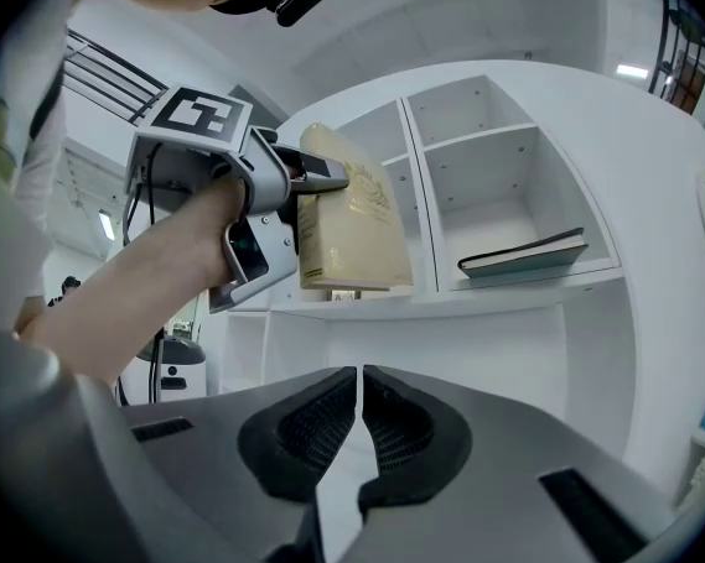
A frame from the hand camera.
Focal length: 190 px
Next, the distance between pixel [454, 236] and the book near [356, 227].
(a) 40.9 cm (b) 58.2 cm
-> a
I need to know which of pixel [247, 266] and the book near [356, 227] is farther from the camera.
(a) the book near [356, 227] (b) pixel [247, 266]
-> a
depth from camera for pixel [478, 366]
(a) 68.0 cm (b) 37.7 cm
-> b
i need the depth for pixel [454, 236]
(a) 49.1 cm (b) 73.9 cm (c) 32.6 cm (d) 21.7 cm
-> a
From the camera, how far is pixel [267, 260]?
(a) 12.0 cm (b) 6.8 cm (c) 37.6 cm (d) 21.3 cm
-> a
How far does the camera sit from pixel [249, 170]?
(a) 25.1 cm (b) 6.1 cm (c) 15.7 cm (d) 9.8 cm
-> d
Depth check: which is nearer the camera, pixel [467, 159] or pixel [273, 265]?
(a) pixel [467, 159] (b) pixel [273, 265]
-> b
